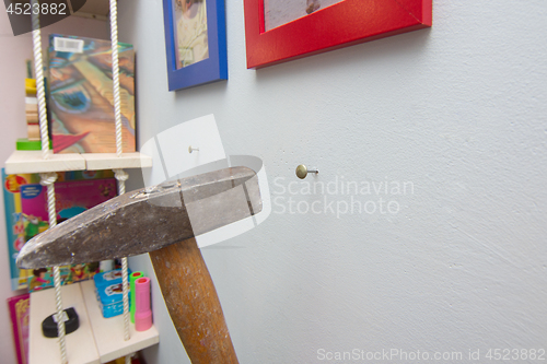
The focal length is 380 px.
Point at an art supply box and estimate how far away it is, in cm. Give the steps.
Position in the image: (109, 292)
Endpoints: (108, 272), (112, 316)
Apparent span = sqrt((112 - 108)^2 + (316 - 272)^2) = 44 px
Actual span: about 7.8 cm
Distance from the camera = focal length * actual span / apparent span = 380 * 7.8 / 44 = 67.4 cm
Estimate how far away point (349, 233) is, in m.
0.318
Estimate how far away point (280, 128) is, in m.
0.366
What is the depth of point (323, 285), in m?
0.340
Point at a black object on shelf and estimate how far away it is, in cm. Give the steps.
Position in the image: (68, 324)
Endpoints: (42, 331), (78, 318)
Apparent span = sqrt((78 - 42)^2 + (331 - 318)^2) = 38 px
Actual span: about 6.2 cm
Distance from the camera = focal length * actual span / apparent span = 380 * 6.2 / 38 = 62.0 cm
